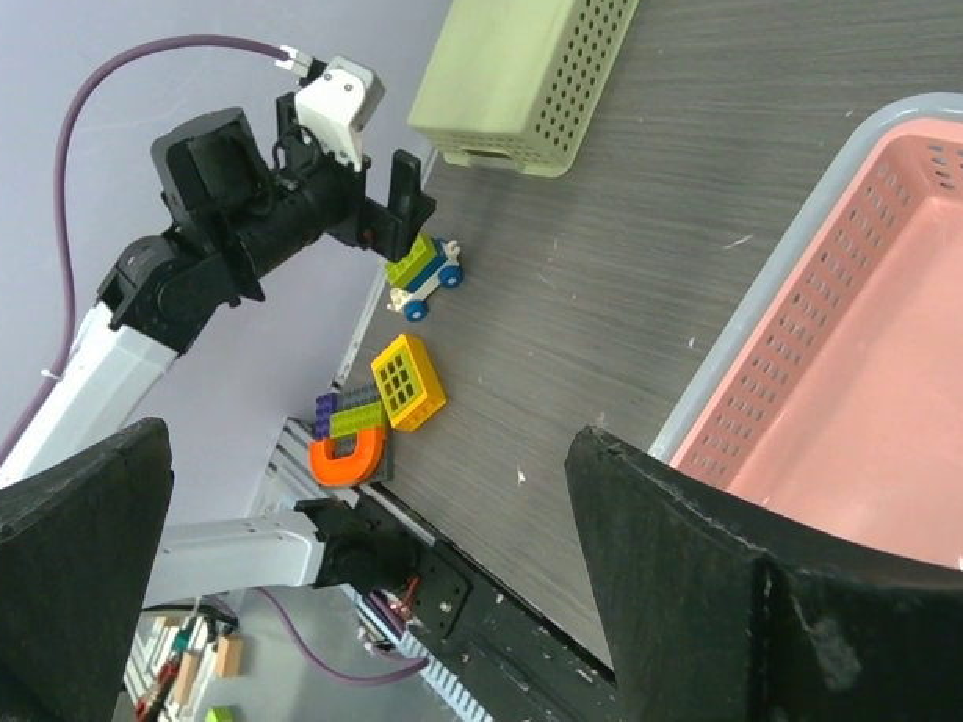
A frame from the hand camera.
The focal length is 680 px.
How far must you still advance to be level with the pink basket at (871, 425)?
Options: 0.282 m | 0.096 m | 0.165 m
0.165 m
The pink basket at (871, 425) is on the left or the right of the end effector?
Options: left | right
right
